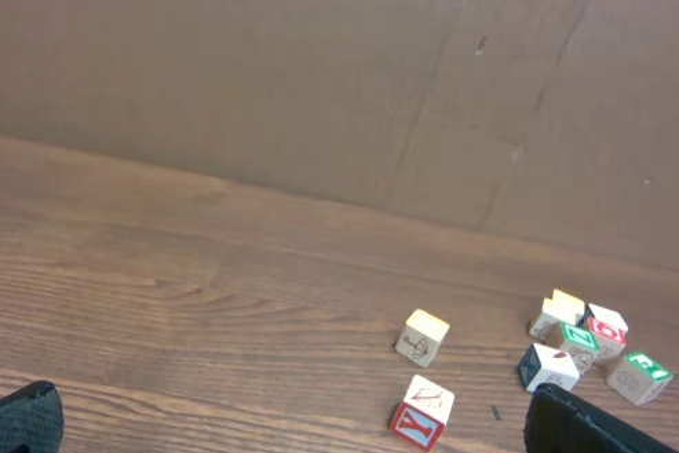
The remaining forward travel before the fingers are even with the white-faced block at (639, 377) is 8 in.
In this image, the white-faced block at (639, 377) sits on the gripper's right.
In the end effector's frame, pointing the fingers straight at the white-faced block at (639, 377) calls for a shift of 12 in to the right and 7 in down.
